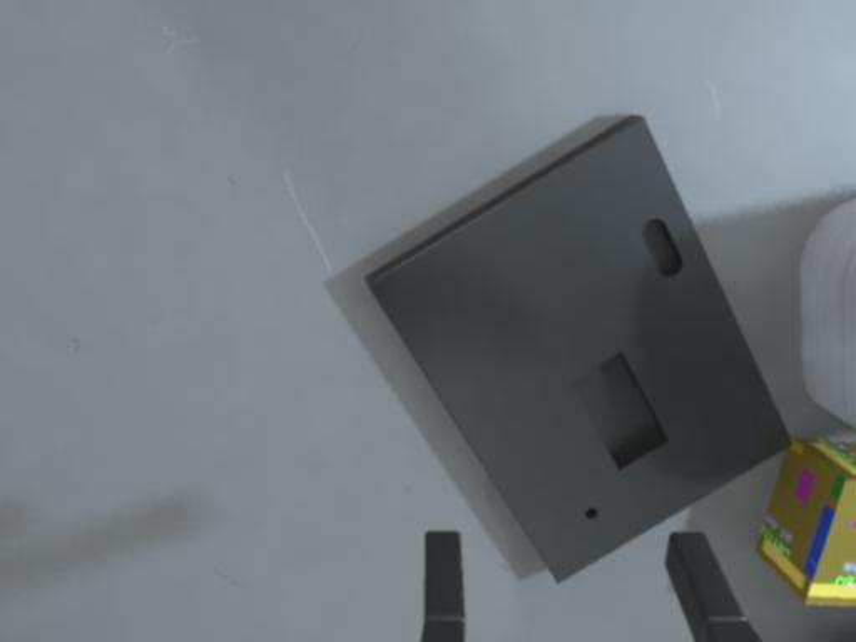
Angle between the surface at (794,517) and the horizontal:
90 degrees
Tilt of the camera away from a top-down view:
19 degrees
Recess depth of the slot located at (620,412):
0.7cm
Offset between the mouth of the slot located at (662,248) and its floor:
0.6cm
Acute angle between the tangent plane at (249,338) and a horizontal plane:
0 degrees
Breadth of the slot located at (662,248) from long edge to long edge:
0.8cm
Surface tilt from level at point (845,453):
90 degrees
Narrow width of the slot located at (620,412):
1.8cm
